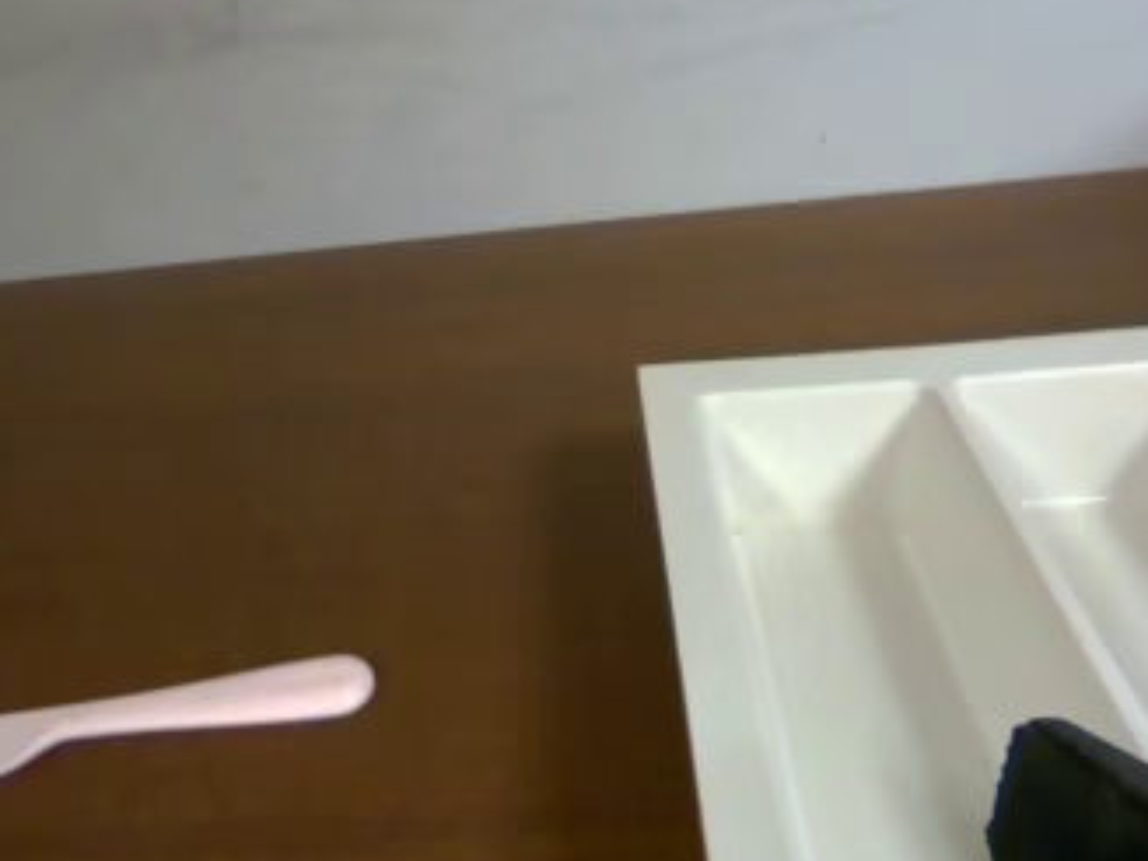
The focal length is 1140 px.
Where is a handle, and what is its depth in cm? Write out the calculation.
Pixel: (302, 691)
Endpoints: (56, 732), (374, 679)
Span in the image = sqrt((374 - 56)^2 + (732 - 679)^2) = 322 px
Physical span: about 9.3 cm
Distance from the camera = focal length * physical span / span in the image = 1140 * 9.3 / 322 = 32.9 cm
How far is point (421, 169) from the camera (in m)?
0.593
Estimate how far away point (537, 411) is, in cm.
45.1
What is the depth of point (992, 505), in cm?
30.8
